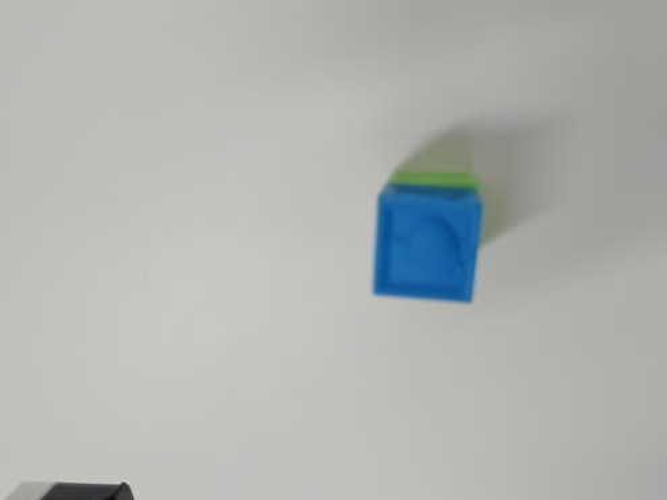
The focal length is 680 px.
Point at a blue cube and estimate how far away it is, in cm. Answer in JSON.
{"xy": [429, 228], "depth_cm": 35.5}
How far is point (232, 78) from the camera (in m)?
0.43
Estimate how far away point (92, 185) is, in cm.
45.2
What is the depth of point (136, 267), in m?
0.47
